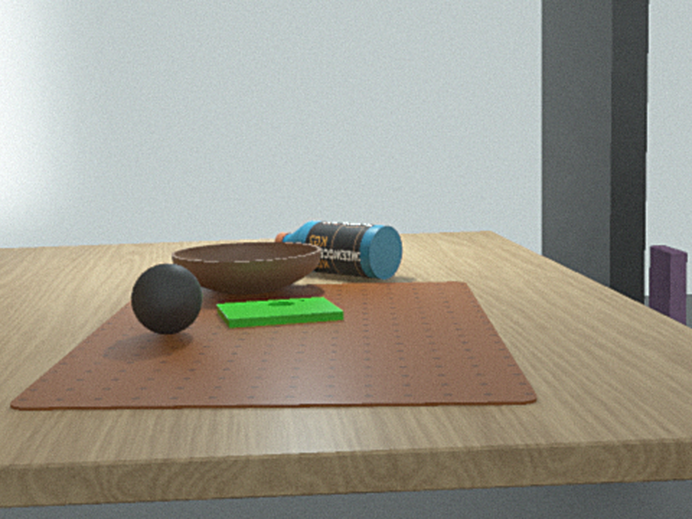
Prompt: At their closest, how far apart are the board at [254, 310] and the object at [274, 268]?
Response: 5.4 cm

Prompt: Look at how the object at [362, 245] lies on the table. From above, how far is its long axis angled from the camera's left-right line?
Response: 40°

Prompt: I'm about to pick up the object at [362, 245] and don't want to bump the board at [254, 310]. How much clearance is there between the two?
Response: 16.5 cm

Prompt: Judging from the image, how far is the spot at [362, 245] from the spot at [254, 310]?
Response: 26.0 cm

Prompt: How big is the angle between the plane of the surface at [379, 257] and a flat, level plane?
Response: 90°

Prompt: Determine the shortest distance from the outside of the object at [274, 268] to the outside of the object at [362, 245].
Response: 3.8 cm

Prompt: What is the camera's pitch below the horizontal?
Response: 8°

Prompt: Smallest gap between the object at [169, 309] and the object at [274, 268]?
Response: 13.2 cm

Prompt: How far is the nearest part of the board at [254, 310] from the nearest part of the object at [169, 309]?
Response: 3.1 cm

